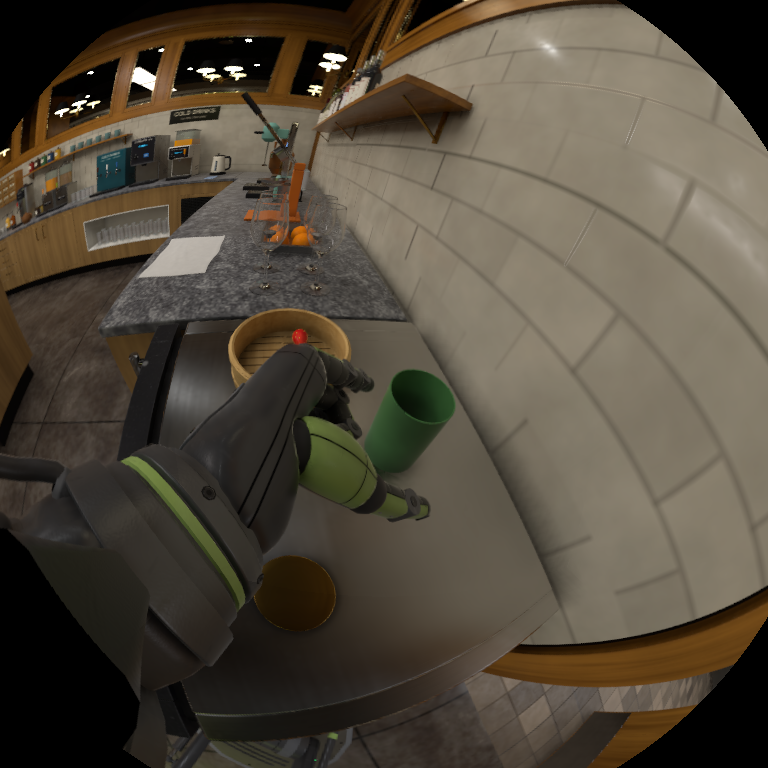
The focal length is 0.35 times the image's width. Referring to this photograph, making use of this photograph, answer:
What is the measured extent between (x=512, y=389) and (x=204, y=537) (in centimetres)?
41.2

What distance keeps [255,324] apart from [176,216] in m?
2.658

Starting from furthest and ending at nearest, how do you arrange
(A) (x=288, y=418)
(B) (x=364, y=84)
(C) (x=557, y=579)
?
(B) (x=364, y=84)
(C) (x=557, y=579)
(A) (x=288, y=418)

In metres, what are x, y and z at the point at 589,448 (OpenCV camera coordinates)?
(0.255, 0.080, 0.262)

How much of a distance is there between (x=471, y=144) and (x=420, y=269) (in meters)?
0.318

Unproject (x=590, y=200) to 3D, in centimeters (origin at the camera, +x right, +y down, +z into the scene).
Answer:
(26.0, -23.1, 21.3)

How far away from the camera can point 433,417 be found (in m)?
0.316

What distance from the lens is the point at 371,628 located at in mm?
189

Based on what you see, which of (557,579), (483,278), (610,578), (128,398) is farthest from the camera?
(128,398)

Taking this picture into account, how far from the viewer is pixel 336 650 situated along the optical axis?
16.4 centimetres

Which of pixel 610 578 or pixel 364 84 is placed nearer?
pixel 610 578

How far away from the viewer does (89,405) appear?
886mm

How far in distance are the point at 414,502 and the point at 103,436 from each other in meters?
1.643

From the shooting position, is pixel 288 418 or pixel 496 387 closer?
pixel 288 418

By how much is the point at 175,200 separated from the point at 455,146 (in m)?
2.658

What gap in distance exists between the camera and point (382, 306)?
2.052 feet

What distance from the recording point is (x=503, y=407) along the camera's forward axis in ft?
1.312

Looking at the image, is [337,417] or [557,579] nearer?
[337,417]

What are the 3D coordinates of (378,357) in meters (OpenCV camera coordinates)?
(-0.009, -0.045, 0.462)

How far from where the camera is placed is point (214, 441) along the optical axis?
68mm

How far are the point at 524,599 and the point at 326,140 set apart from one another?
2723 mm

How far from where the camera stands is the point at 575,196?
9.08 inches

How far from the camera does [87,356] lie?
1045 mm
